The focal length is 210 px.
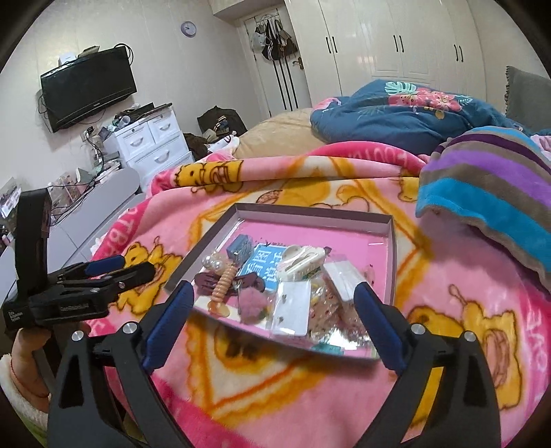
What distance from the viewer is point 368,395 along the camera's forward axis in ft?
0.494

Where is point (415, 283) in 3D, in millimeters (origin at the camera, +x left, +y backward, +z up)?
(-196, -239, -77)

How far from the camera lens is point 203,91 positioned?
6.558 feet

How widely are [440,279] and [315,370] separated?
213 mm

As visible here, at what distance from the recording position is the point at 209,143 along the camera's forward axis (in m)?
1.741

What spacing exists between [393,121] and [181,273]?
23.39 inches

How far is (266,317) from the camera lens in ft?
0.839

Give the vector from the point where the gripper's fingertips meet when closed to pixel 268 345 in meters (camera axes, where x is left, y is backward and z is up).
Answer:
(0.008, -0.097, -0.105)

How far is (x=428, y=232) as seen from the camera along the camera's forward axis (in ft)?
0.962

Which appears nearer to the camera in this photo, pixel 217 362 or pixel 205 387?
pixel 205 387

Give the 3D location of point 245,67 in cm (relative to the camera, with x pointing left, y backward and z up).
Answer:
(45.2, -259.9, 250.3)

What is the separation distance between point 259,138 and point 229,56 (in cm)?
240.2

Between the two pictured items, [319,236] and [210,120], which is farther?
[210,120]

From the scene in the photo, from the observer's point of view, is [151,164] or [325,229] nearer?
[325,229]

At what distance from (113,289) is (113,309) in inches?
11.60

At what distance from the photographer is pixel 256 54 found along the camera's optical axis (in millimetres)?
2470

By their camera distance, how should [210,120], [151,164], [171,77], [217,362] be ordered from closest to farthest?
[217,362]
[151,164]
[171,77]
[210,120]

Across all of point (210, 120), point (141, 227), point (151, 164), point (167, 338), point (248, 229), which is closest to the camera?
point (167, 338)

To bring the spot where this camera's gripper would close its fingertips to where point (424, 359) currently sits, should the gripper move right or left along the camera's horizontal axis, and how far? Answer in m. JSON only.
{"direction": "right", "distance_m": 0.053}

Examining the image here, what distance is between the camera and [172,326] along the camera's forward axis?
84 mm

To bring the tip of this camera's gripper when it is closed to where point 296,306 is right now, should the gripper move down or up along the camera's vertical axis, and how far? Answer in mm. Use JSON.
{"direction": "down", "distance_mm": 50}

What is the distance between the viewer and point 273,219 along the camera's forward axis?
0.410 meters

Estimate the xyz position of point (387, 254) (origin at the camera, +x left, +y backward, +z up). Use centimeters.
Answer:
(-17.4, -29.0, -4.1)

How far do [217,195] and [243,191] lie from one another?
0.076m

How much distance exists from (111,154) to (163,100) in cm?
92.7

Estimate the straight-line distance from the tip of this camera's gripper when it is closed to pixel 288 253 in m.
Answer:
0.166

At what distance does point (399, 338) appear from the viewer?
2.61 inches
